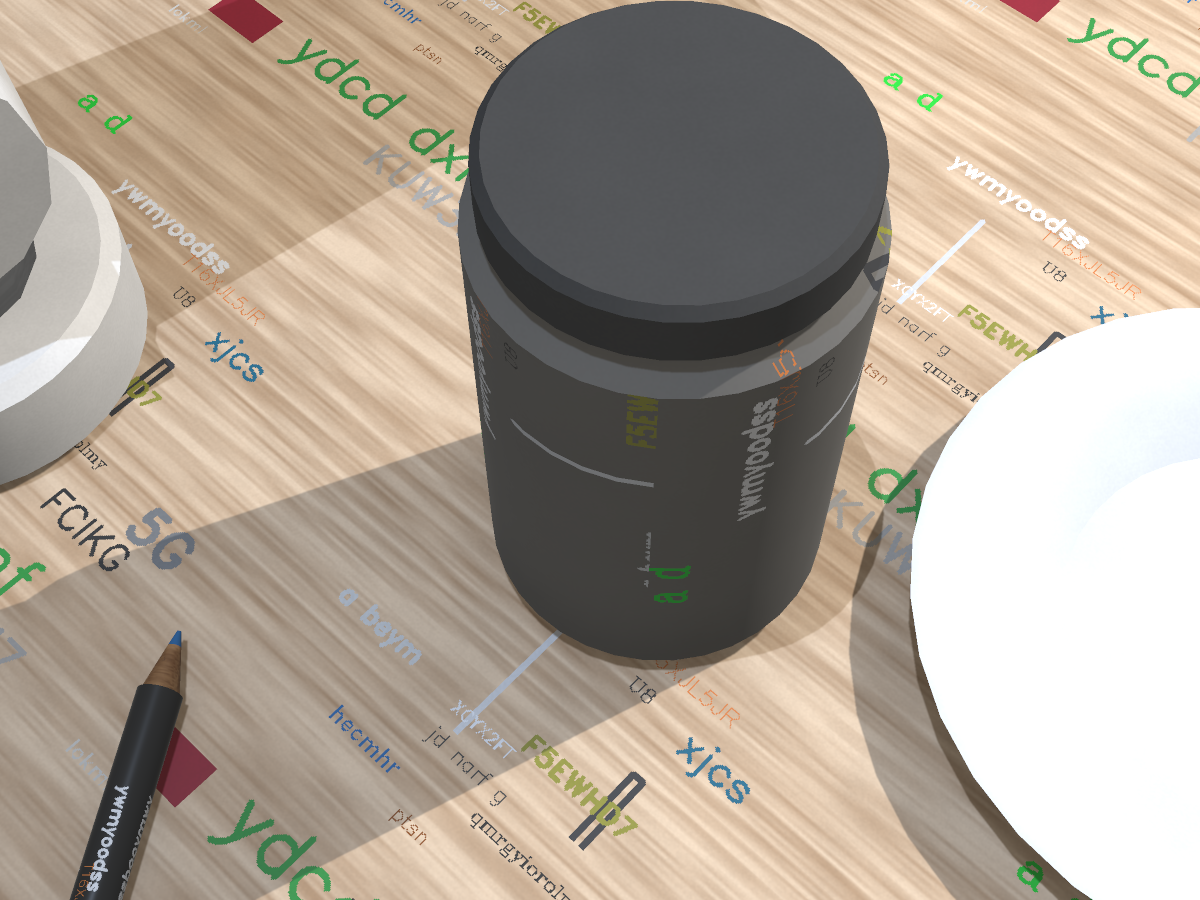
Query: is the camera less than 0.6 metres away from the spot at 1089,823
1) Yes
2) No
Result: 1) Yes
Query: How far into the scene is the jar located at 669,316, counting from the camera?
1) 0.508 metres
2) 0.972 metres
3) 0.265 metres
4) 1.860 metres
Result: 3) 0.265 metres
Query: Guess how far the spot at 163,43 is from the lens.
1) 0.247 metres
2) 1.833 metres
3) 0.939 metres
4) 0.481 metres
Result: 4) 0.481 metres
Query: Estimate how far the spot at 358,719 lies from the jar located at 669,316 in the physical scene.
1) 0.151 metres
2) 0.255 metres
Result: 1) 0.151 metres
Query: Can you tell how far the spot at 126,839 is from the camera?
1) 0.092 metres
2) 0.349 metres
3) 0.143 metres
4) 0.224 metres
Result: 2) 0.349 metres
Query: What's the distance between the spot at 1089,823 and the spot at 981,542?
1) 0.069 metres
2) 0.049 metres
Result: 1) 0.069 metres
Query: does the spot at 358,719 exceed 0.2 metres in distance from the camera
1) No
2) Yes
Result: 2) Yes
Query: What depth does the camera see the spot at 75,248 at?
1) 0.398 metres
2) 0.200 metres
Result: 1) 0.398 metres
